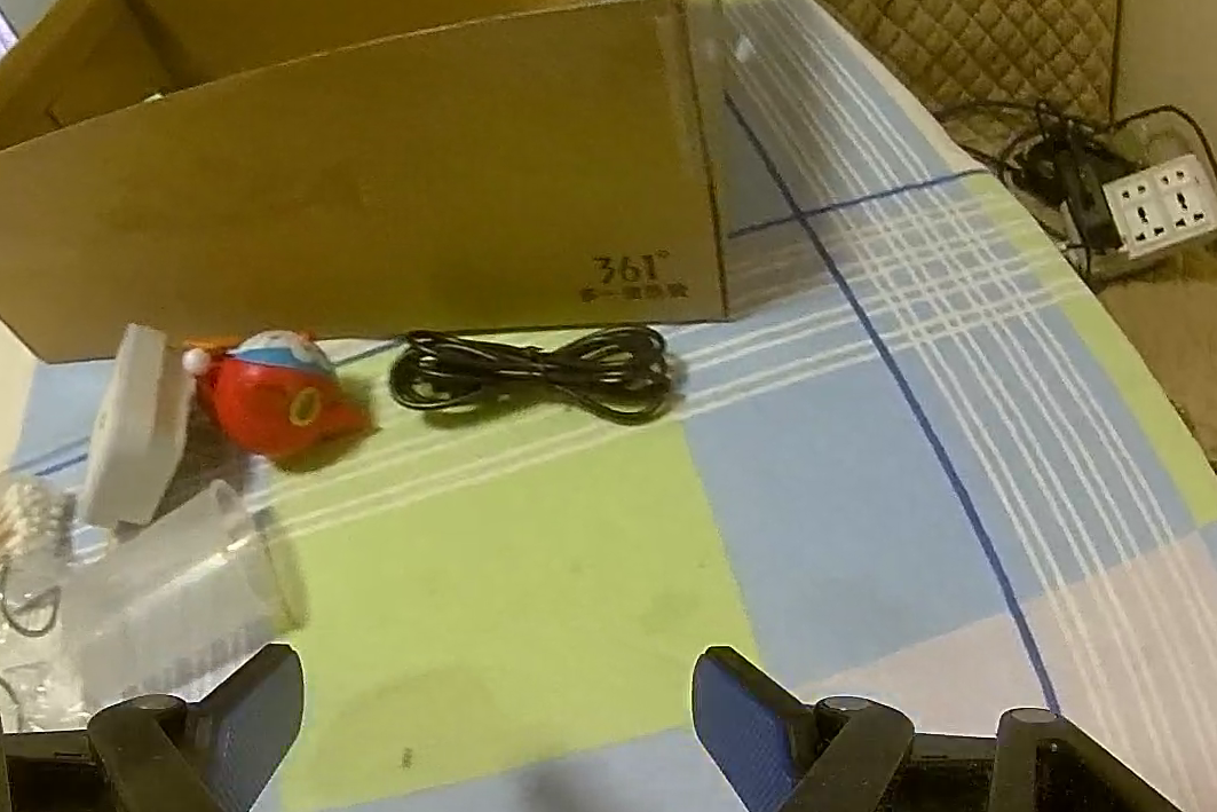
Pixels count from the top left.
How much is the width of the red toy?

1.9 inches

